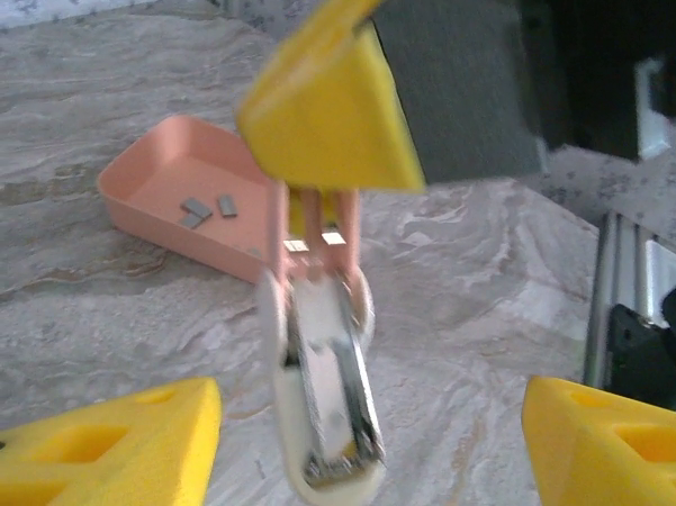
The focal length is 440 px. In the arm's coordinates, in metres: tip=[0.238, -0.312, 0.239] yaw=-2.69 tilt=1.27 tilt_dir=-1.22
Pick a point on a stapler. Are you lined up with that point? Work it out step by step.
Stapler: at (325, 381)
Going straight down, the gripper lands at: (333, 457)
Offset right in the picture ≈ -0.006 m
Offset up in the picture ≈ 0.015 m
Picture right, in the arm's axes = (cos(yaw), sin(yaw)) = (cos(-2.69), sin(-2.69)) = (-0.900, -0.436)
Picture up, in the arm's axes = (-sin(yaw), cos(yaw)) = (0.436, -0.900)
Move = offset right × picture right + offset up × picture up = -0.006 × (-0.900, -0.436) + 0.015 × (0.436, -0.900) = (0.012, -0.011) m
New position = tip + move = (0.238, -0.312) + (0.012, -0.011) = (0.250, -0.323) m
Length of the move = √(0.012² + (-0.011)²) = 0.016 m
Lined up (within 0.02 m)? 0.016 < 0.02, so yes
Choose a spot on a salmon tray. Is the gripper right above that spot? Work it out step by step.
Salmon tray: at (146, 174)
Going straight down, the gripper lands at: (333, 457)
Offset right in the picture ≈ -0.153 m
Offset up in the picture ≈ 0.287 m
Picture right, in the arm's axes = (cos(yaw), sin(yaw)) = (cos(-2.69), sin(-2.69)) = (-0.900, -0.436)
Picture up, in the arm's axes = (-sin(yaw), cos(yaw)) = (0.436, -0.900)
Move = offset right × picture right + offset up × picture up = -0.153 × (-0.900, -0.436) + 0.287 × (0.436, -0.900) = (0.263, -0.192) m
New position = tip + move = (0.238, -0.312) + (0.263, -0.192) = (0.501, -0.504) m
Length of the move = √(0.263² + (-0.192)²) = 0.326 m
Lined up (within 0.02 m)? 0.326 ≥ 0.02, so no
